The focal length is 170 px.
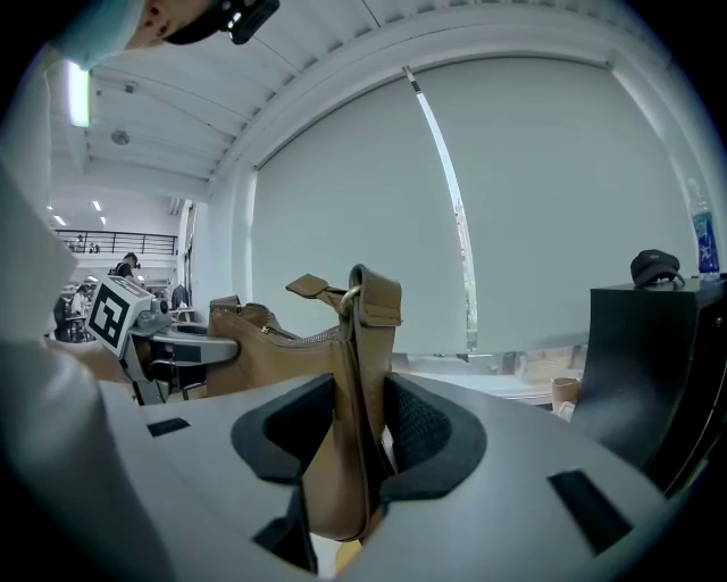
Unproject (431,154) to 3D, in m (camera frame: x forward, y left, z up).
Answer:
(0.741, -0.360, 0.706)

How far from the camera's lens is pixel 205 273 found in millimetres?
1871

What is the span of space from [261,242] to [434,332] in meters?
1.566

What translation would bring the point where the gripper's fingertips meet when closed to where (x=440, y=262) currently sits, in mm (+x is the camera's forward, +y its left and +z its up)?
(673, -377, 176)

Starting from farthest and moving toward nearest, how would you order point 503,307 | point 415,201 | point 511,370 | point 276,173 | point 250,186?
point 250,186
point 276,173
point 511,370
point 415,201
point 503,307

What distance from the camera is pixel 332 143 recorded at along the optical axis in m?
1.036

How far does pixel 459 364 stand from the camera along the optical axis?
118.1 cm

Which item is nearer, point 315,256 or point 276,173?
point 315,256

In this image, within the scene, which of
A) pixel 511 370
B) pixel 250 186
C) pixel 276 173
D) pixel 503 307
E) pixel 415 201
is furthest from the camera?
pixel 250 186

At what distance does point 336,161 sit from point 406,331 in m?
1.175

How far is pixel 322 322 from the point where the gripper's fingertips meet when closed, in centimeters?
107.3

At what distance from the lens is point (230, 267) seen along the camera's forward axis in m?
1.403

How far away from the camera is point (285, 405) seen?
0.064m

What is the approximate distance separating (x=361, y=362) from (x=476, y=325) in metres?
0.802

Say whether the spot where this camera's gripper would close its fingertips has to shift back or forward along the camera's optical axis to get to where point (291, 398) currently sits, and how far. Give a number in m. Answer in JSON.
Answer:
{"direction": "back", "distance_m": 0.036}

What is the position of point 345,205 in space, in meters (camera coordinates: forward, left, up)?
(1.004, 0.105, 0.511)

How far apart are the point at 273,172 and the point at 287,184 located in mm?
353

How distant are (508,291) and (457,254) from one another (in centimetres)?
28.4

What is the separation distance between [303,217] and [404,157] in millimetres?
786

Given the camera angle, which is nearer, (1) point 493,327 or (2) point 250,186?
(1) point 493,327

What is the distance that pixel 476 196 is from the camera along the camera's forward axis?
25.78 inches

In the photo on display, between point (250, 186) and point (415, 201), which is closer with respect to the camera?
point (415, 201)

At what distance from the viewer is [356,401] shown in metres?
0.095

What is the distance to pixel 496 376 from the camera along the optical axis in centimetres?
98.4

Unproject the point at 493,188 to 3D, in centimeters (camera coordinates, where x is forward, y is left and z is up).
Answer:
(61.0, -59.6, 45.4)

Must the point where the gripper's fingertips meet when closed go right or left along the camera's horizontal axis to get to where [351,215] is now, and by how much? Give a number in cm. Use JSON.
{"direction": "left", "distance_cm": 6.1}

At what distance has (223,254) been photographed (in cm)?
149.4
